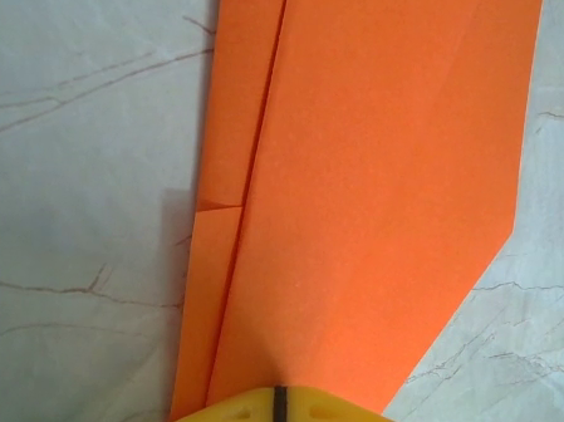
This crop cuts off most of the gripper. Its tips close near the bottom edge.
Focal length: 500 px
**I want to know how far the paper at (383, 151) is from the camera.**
9.5 centimeters

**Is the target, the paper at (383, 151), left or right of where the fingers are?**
Right

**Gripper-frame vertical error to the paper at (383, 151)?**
4.4 centimeters up

